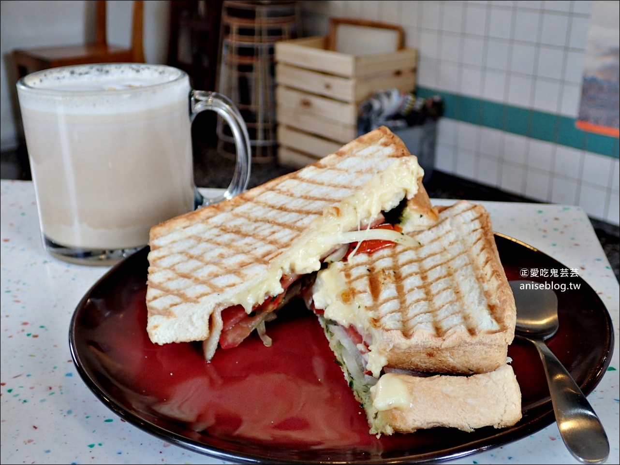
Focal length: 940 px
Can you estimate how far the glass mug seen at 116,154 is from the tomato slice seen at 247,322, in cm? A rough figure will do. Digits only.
11
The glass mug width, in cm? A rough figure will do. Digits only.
9
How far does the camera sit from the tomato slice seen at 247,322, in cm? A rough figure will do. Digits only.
41
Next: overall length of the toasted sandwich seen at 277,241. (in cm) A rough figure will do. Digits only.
14
